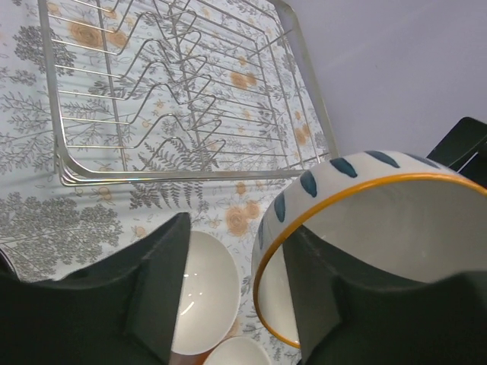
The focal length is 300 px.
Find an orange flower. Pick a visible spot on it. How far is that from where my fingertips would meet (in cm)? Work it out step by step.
Where the fingertips would meet: at (234, 221), depth ~ 14.9 cm
Orange flower: at (237, 223), depth ~ 44.8 cm
Ahead = object depth - fingertip depth = 44.8 - 14.9 = 29.9 cm
Right of the fingertips ~ 0.2 cm
Down from the fingertips ~ 4.0 cm
Distance = sqrt(ahead**2 + right**2 + down**2) = sqrt(29.9**2 + 0.2**2 + 4.0**2) = 30.2 cm
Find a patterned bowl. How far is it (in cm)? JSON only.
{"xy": [396, 209], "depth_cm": 16.2}
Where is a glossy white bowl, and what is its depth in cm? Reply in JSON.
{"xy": [210, 292], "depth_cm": 34.4}
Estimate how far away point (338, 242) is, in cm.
17.2
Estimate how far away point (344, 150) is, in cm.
72.6
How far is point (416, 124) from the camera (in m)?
0.617
